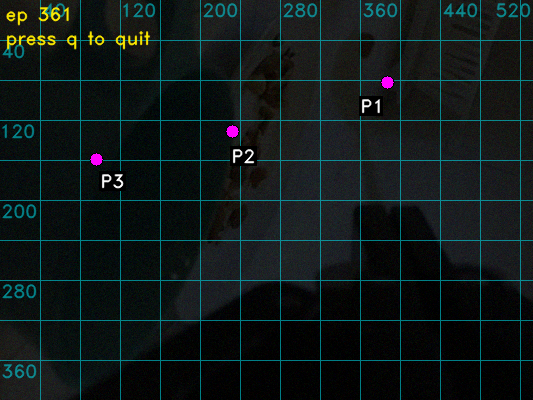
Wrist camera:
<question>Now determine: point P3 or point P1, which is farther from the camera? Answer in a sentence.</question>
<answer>Point P1 is more distant.</answer>
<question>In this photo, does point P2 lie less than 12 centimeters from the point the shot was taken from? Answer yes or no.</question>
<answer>No</answer>
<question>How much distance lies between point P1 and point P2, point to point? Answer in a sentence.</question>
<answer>My estimate is 94.3 centimeters.</answer>
